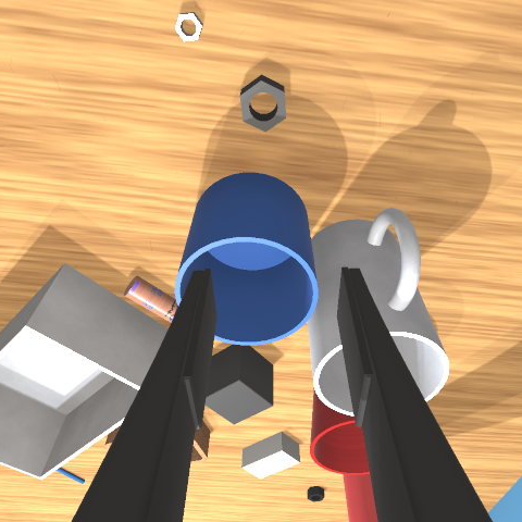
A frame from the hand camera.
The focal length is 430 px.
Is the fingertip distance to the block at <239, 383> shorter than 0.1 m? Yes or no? no
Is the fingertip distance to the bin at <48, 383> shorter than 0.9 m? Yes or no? yes
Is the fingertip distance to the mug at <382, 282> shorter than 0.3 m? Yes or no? yes
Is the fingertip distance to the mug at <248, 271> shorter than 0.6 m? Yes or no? yes
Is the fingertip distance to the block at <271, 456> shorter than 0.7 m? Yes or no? yes
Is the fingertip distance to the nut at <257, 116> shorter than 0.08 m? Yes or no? no
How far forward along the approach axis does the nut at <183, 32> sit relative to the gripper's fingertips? 0.18 m along the approach axis.
